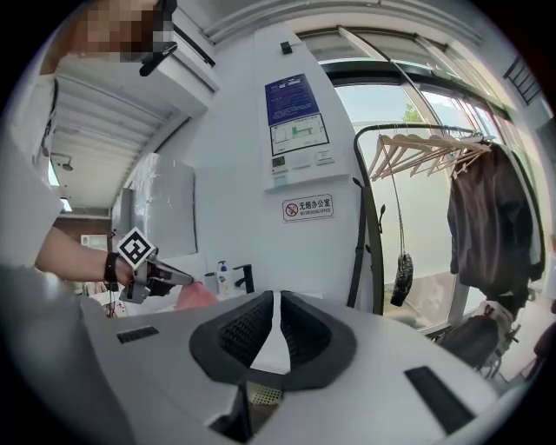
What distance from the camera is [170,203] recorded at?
718 millimetres

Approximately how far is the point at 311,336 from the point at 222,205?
86.3cm

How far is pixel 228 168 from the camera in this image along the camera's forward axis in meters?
0.809

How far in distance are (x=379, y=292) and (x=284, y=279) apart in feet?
1.446

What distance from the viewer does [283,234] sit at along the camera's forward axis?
67.3 cm

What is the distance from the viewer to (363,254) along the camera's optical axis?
502mm

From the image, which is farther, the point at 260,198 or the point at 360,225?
the point at 260,198

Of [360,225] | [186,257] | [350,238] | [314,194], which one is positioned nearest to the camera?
[360,225]

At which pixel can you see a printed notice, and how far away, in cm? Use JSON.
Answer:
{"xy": [297, 116], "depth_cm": 61.7}

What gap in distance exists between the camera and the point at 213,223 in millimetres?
835

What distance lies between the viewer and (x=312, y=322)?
6.7 centimetres

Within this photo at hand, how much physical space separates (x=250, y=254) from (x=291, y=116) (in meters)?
0.833

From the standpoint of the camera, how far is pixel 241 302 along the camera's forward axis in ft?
0.272

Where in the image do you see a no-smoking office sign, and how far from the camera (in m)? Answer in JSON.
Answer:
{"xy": [308, 209], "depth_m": 0.635}

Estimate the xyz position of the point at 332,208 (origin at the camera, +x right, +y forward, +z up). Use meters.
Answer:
(0.255, 0.596, 0.084)

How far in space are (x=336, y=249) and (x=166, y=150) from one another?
2.049m

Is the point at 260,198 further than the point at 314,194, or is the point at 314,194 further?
the point at 260,198

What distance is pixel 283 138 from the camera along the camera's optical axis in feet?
2.104

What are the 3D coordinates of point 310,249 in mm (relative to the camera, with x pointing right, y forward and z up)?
(155, 625, -118)
